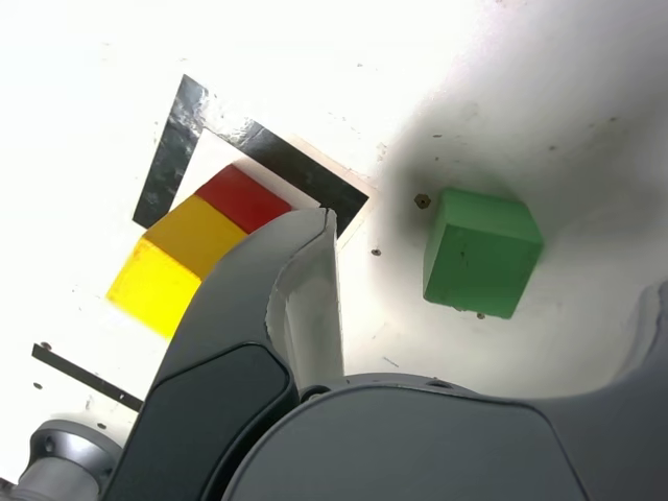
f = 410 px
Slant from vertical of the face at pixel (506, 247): 87°
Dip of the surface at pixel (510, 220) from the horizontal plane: 90°
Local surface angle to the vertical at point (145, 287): 89°
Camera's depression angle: 57°
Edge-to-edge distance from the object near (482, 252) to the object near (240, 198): 2.8 inches
